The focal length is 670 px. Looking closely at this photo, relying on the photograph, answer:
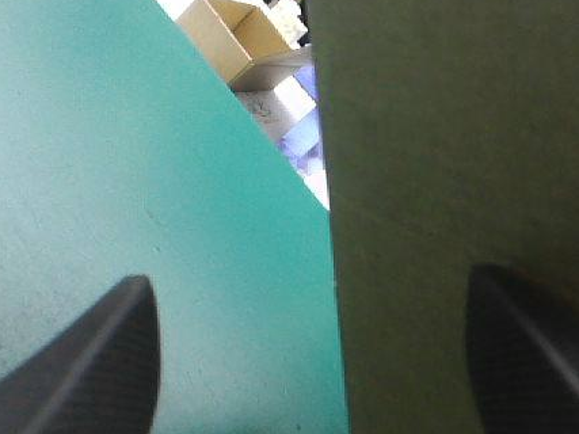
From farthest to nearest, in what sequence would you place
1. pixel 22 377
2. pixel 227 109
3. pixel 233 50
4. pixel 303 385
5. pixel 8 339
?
pixel 233 50 > pixel 227 109 > pixel 303 385 > pixel 8 339 > pixel 22 377

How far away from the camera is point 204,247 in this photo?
0.617m

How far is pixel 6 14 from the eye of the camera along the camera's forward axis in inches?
23.87

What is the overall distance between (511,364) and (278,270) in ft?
1.947

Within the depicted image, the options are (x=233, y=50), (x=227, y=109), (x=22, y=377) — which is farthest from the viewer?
(x=233, y=50)

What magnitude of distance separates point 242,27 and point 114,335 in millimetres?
1617

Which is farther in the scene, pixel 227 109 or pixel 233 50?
pixel 233 50

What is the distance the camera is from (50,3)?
67.7 centimetres

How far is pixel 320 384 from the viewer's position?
2.043 ft

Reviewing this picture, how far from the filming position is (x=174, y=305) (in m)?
0.538

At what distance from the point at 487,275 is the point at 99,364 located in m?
0.061

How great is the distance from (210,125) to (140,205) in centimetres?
21.9

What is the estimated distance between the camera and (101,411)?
9.5 centimetres

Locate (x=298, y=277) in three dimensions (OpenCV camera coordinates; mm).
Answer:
(10, 63, 714)

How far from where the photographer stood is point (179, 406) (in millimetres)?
482

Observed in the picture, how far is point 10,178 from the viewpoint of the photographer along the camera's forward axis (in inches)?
19.30

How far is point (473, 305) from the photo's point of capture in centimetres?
11.5

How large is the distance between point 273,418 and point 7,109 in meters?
0.320

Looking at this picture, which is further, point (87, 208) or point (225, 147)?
point (225, 147)

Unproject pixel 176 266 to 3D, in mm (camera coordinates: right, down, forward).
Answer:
(-94, 41, 570)

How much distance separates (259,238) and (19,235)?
11.02 inches

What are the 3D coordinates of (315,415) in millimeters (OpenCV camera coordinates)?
(22, 165, 587)

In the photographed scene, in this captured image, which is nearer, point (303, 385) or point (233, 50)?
point (303, 385)
